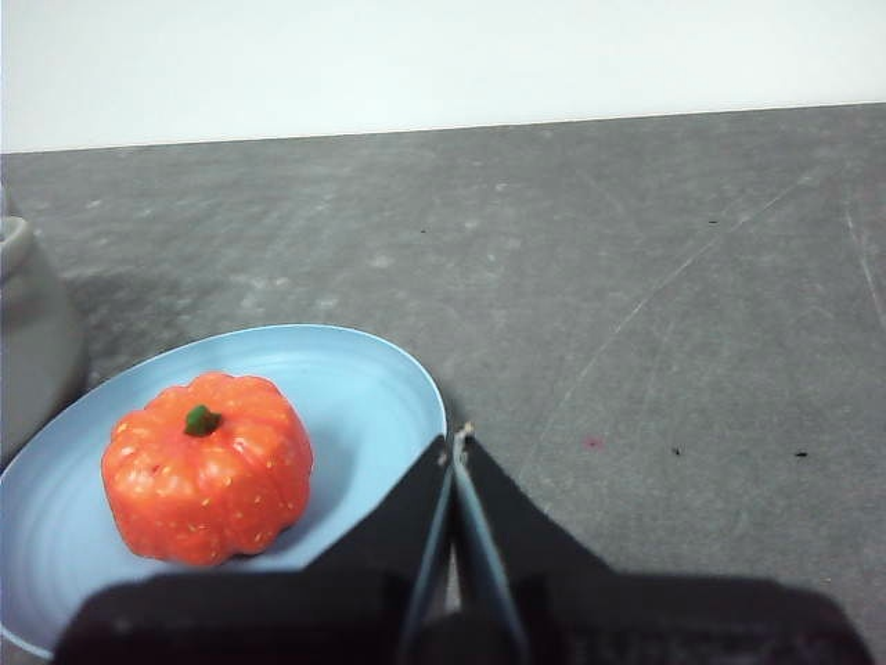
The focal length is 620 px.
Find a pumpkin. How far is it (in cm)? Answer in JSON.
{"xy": [208, 470], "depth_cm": 22.8}
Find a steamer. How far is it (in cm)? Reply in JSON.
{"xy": [28, 334], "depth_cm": 29.5}
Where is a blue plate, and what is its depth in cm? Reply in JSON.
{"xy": [374, 387], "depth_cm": 33.4}
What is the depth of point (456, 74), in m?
0.723
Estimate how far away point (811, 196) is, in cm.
48.8
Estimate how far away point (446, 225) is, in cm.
51.9
